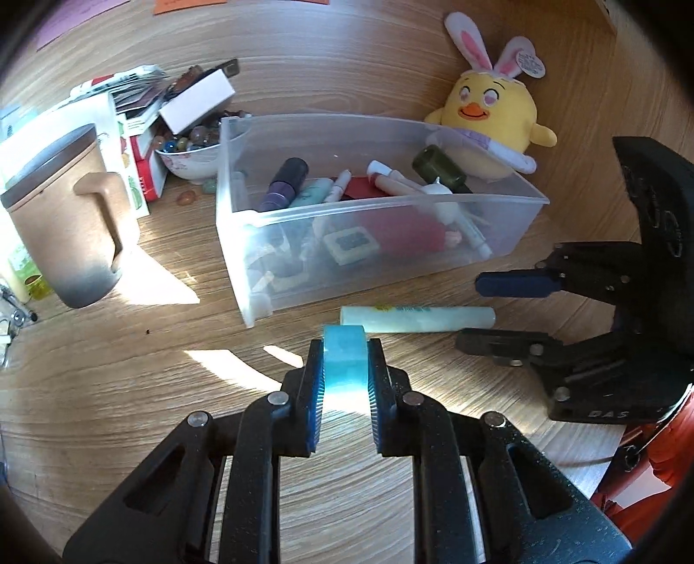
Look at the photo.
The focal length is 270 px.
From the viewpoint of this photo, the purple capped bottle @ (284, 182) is 209 mm away.
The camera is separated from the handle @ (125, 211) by 110 mm.
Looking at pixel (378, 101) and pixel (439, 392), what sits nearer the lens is pixel (439, 392).
